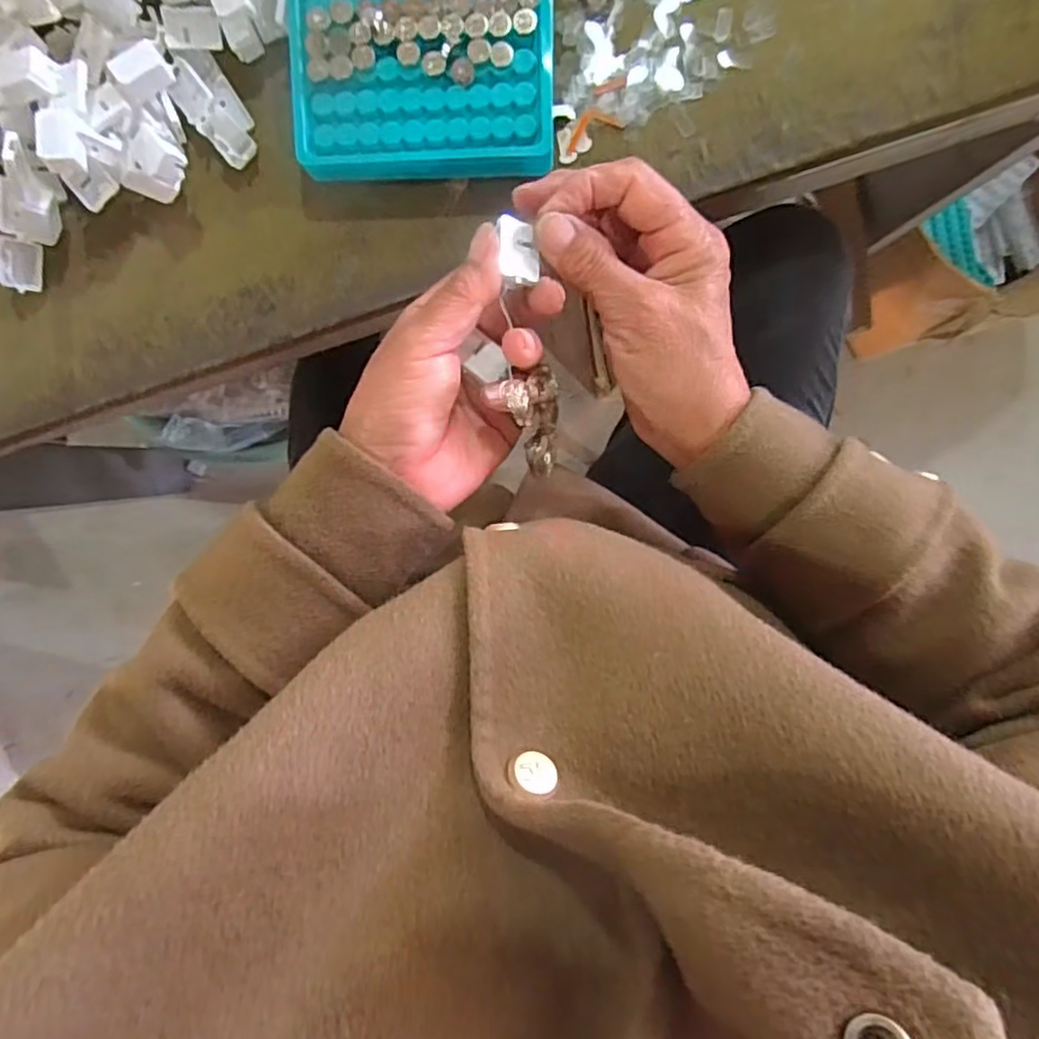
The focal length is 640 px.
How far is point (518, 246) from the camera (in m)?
0.268
